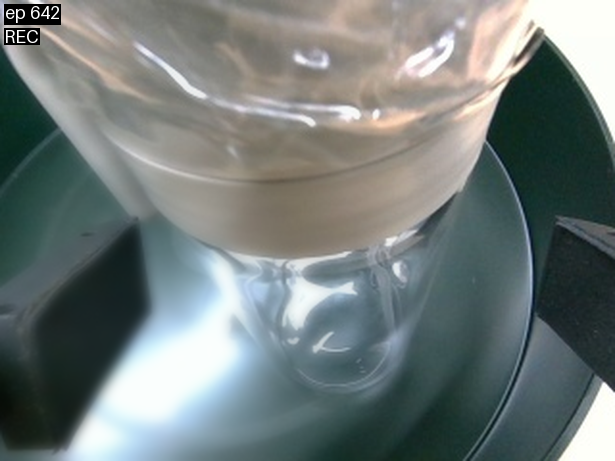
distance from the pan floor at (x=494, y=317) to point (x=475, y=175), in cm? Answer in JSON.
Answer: {"value_cm": 7.0}
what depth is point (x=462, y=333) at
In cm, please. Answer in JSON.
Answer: {"value_cm": 17.3}
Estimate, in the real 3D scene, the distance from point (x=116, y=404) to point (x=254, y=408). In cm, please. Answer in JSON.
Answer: {"value_cm": 6.1}
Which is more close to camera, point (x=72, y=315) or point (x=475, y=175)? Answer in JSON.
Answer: {"value": "point (x=72, y=315)"}
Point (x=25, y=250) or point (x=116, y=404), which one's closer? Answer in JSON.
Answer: {"value": "point (x=116, y=404)"}
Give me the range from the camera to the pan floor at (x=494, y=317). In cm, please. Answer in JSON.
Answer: {"value_cm": 17.2}
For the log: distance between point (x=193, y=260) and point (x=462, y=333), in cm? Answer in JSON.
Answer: {"value_cm": 12.9}
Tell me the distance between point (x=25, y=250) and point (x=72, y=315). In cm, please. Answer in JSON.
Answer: {"value_cm": 18.0}
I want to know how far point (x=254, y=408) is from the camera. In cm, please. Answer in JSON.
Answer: {"value_cm": 17.3}
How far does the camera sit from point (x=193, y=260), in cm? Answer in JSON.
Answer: {"value_cm": 20.8}
